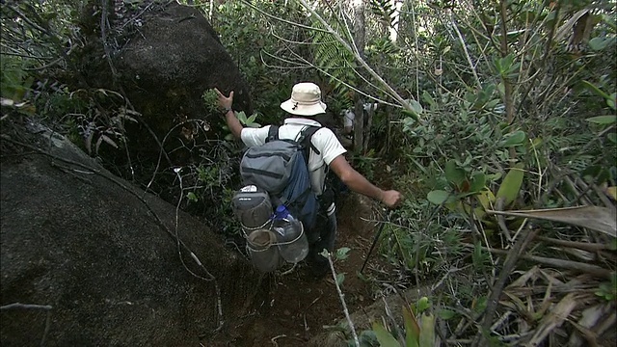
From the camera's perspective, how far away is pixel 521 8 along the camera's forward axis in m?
2.00

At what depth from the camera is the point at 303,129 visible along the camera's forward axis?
10.3 ft

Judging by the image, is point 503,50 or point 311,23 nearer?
point 503,50

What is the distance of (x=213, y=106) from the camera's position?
3367 millimetres

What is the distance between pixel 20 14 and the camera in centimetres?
242

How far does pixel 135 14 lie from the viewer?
3.41 m

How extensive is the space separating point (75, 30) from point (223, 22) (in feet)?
6.34

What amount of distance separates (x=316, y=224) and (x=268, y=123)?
4.84 ft

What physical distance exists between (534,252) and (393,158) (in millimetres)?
3892

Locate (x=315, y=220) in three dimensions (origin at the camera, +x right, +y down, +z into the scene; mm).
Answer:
(56, 360, 3242)

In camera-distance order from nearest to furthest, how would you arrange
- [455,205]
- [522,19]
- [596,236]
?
[596,236] → [455,205] → [522,19]

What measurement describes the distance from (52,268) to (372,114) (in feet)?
13.4

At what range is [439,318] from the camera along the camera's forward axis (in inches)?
73.9

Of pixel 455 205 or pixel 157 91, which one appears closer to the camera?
pixel 455 205

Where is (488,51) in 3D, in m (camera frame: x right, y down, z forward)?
(1.21, -0.82, 2.84)

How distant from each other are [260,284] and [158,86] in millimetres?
1782

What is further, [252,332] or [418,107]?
[252,332]

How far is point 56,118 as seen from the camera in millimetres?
2984

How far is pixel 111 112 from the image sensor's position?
3223 millimetres

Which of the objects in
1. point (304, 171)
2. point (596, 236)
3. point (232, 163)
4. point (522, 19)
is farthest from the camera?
point (232, 163)

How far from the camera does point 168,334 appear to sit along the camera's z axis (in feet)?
8.23

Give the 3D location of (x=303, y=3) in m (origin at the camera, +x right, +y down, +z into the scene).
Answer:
(-0.03, -0.97, 2.40)

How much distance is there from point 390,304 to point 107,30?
9.71 feet
